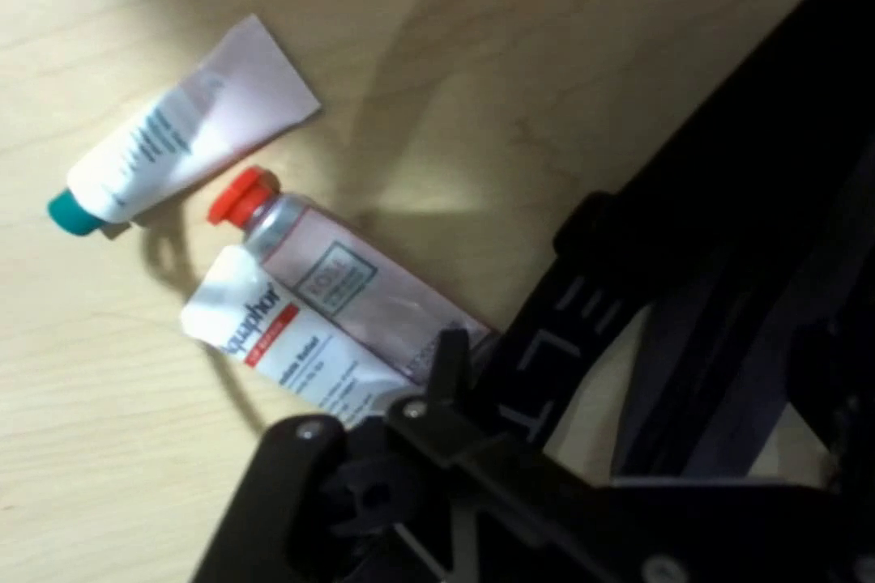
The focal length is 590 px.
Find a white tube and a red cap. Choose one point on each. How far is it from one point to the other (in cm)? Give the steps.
White tube: at (243, 98), depth ≈ 14.1 cm
Red cap: at (253, 187), depth ≈ 14.1 cm
Gap across the image ≈ 2.1 cm
Depth gap = 14.1 − 14.1 = 0.0 cm
Total distance = √(gap across the image² + depth gap²) = √(2.1² + 0.0²) = 2.1 cm
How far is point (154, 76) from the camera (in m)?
0.144
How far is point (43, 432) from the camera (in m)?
0.185
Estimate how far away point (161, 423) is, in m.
0.183
